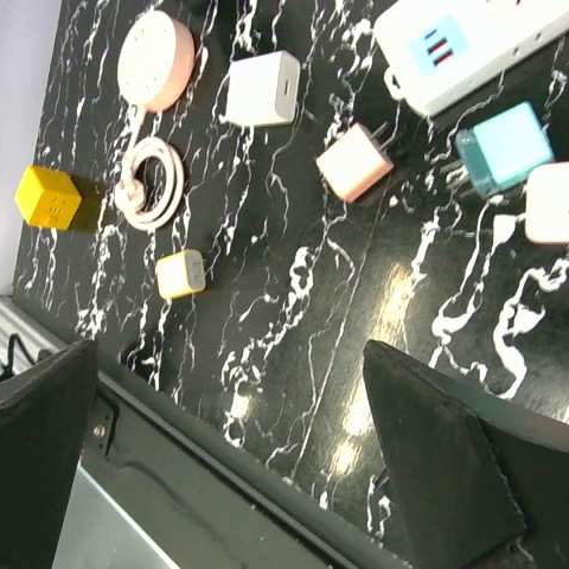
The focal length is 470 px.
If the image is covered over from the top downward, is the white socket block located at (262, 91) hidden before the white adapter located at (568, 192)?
yes
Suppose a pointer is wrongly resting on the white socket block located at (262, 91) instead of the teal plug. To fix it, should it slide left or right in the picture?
right
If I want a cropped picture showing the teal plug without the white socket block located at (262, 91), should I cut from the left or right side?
left
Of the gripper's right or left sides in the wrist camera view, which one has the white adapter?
right
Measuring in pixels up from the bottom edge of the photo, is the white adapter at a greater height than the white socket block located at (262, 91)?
no
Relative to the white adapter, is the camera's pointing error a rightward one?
no
